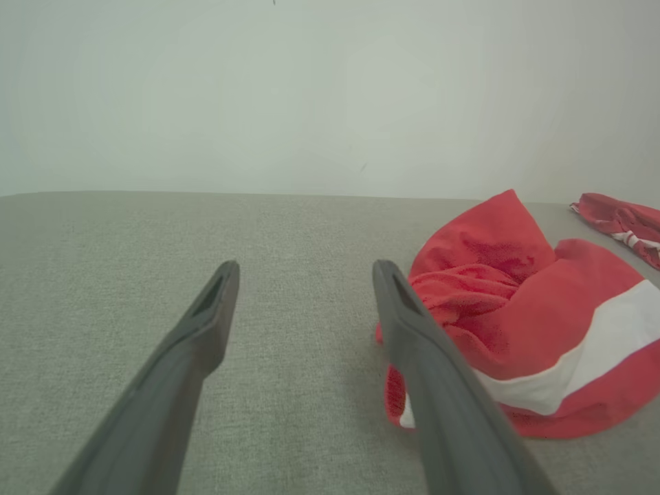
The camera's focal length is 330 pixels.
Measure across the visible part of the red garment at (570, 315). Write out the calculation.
Real size ≈ 17.6 cm
Edges: (486, 201), (638, 408)
Size in pixels = √((638 − 486)² + (408 − 201)²) = 257 px
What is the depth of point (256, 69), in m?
0.535
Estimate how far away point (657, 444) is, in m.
0.202
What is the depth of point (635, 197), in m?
0.807
